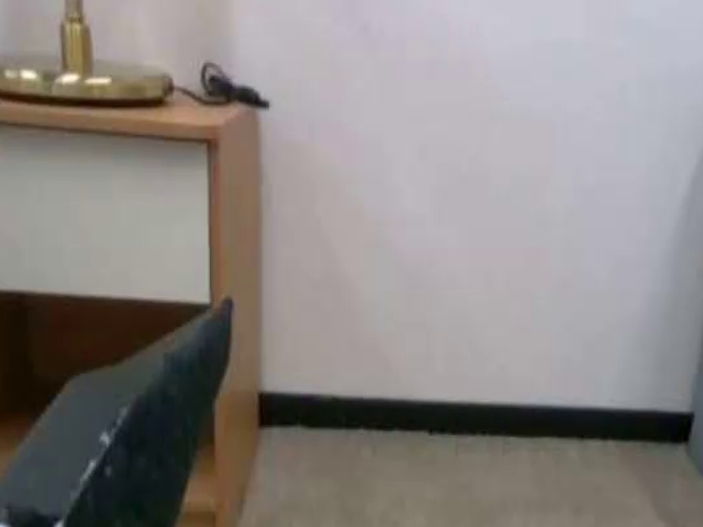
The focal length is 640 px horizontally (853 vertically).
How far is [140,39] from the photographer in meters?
1.094

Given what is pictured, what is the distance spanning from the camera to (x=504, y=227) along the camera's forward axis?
43.75 inches

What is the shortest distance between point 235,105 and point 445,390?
1.701 feet

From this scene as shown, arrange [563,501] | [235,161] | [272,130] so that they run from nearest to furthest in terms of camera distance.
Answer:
[235,161]
[563,501]
[272,130]

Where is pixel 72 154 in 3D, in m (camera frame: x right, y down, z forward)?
(-0.312, -0.091, 0.776)

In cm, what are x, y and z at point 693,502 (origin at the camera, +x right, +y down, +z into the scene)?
(57.8, 30.2, 100.4)

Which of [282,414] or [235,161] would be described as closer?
[235,161]

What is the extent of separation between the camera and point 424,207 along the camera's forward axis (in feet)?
3.651

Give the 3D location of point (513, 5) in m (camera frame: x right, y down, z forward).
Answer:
(0.266, -0.314, 1.050)

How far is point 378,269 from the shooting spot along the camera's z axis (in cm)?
113.3

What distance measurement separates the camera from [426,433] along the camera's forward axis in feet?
3.826

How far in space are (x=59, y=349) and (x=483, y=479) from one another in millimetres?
730

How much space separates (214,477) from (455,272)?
1.604 feet

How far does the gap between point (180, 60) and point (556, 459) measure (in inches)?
32.09

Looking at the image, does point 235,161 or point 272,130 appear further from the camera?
point 272,130

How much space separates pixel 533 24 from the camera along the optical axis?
1.054 m

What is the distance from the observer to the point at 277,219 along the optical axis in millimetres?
1127

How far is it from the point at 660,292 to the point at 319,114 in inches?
25.75

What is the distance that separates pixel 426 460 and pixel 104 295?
556 millimetres

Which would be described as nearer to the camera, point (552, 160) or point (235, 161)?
point (235, 161)

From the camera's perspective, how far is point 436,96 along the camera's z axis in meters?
1.081

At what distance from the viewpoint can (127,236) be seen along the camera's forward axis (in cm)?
79.3

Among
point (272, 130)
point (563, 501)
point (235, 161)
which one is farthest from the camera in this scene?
point (272, 130)
